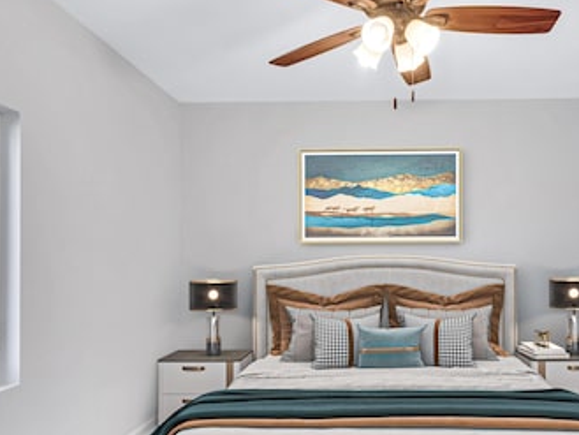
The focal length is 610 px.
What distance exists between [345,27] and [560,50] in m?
1.38

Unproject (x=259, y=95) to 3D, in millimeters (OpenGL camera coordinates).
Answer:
(-216, 938, -4820)

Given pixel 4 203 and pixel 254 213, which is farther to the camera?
pixel 254 213

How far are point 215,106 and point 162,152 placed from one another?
66cm

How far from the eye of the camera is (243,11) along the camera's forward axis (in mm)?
3209

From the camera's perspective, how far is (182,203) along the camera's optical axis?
506 cm

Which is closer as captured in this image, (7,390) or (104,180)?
(7,390)

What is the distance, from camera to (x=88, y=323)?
11.6 feet

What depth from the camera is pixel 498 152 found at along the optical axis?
4.71 meters

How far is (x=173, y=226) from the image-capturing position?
4.89m

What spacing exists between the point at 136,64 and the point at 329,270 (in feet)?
6.51

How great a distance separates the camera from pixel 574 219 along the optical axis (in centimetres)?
457

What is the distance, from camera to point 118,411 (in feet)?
12.8

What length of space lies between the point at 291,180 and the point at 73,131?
191 cm

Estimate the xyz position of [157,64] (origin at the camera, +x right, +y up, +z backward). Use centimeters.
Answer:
(-84, 99, -414)

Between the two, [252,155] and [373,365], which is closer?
[373,365]

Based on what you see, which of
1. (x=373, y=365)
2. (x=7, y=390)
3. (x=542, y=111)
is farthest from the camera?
(x=542, y=111)

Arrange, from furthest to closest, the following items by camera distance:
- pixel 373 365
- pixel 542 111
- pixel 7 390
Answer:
1. pixel 542 111
2. pixel 373 365
3. pixel 7 390

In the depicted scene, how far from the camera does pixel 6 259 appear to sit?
2.93m

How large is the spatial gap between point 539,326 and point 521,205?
97cm

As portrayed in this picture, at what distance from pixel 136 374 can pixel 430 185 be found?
258cm

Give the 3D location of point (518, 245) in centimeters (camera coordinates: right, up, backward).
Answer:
(182, -22, -463)

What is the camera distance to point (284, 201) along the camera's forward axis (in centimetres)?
492
